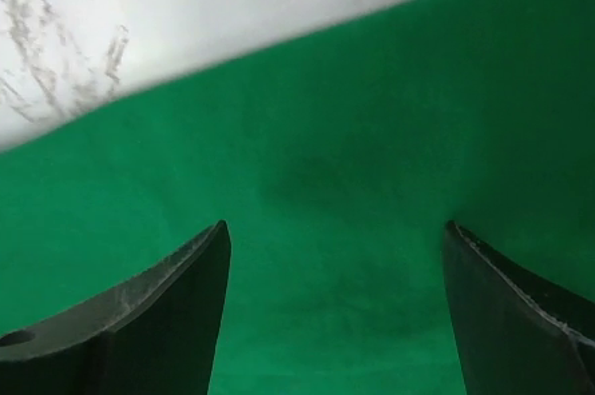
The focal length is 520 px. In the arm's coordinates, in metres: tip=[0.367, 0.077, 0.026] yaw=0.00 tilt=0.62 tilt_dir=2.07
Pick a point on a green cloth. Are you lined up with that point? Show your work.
Green cloth: pixel (567, 104)
Going straight down, the gripper lands at: (348, 220)
Gap right in the image ≈ 0.058 m
Gap up in the image ≈ 0.040 m
Image right, in the arm's axes = (cos(yaw), sin(yaw)) = (cos(0.00), sin(0.00)) = (1.000, 0.000)
Image up, in the arm's axes = (-sin(yaw), cos(yaw)) = (0.000, 1.000)
Move = gap right × image right + gap up × image up = 0.058 × (1.000, 0.000) + 0.040 × (0.000, 1.000) = (0.058, 0.040) m
Goal = tip + move = (0.367, 0.077) + (0.058, 0.040) = (0.425, 0.117) m
Length of the move = √(0.058² + 0.040²) = 0.070 m
Lined up (within 0.02 m)? 0.070 ≥ 0.02, so no
